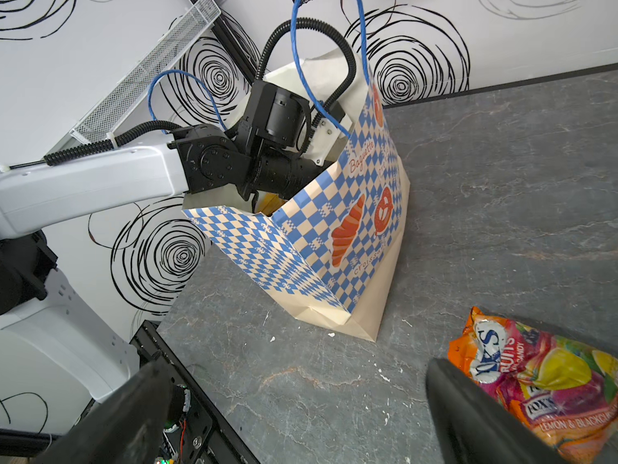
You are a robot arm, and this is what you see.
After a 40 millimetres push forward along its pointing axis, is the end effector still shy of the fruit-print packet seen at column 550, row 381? Yes.
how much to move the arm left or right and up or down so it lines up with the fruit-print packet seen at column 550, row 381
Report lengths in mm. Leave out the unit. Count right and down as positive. (223, 140)
